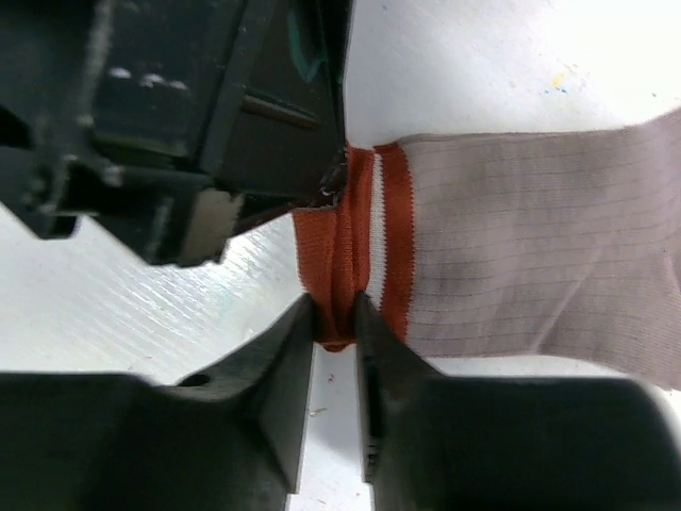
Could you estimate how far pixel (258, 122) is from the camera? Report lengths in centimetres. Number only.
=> 7.9
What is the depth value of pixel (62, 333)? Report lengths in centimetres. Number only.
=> 15.6
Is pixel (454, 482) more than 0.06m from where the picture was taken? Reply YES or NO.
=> NO
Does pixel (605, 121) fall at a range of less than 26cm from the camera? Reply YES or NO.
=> YES
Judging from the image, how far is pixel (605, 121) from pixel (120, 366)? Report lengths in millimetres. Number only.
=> 200
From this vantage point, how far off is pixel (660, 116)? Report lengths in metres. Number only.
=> 0.146
